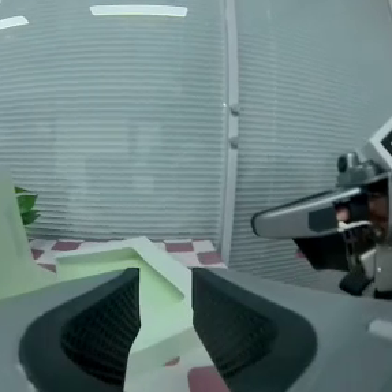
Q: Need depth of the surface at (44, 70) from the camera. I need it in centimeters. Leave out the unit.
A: 49.2
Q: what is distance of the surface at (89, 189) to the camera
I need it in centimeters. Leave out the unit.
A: 61.6
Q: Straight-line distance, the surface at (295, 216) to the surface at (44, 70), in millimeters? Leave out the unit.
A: 790
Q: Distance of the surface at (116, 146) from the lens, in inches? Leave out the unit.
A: 23.9
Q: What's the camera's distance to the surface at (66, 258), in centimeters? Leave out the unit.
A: 42.2
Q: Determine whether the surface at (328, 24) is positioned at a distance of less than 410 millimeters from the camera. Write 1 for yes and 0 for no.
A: 0
